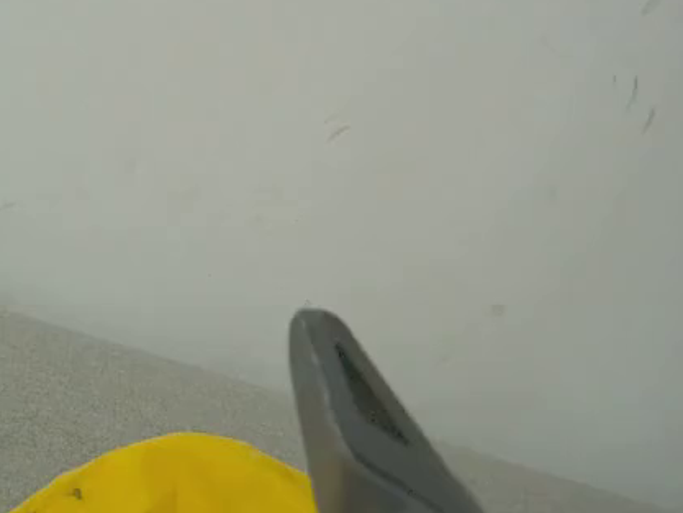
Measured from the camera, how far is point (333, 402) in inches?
3.54

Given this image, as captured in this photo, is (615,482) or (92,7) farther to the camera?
(615,482)

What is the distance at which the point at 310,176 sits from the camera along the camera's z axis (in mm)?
534

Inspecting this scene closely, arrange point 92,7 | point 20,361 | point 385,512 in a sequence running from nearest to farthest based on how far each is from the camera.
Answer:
point 385,512 → point 20,361 → point 92,7

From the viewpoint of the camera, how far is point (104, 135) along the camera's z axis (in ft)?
1.65

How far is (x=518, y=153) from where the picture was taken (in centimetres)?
54.6

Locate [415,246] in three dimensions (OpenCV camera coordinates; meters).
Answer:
(0.046, -0.007, 0.566)

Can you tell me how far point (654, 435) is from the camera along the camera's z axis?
2.155 feet

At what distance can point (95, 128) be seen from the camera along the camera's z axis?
1.639 feet

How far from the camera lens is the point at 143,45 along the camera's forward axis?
48.2 centimetres

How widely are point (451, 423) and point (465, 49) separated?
0.895ft

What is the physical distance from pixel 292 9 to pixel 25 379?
272 mm

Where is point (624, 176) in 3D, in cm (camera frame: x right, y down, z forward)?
(17.6, -5.2, 56.3)

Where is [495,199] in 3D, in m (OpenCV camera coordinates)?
(0.096, -0.038, 0.558)

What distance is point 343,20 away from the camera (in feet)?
1.62

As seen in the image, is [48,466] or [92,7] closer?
[48,466]

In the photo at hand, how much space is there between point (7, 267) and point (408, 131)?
0.936 feet

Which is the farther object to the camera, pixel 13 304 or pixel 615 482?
pixel 615 482

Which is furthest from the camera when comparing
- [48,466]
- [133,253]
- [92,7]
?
[133,253]

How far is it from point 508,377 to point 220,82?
0.30m

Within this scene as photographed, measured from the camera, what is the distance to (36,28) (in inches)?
18.40

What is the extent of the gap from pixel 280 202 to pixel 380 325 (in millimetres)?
117

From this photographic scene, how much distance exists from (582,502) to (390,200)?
207 millimetres
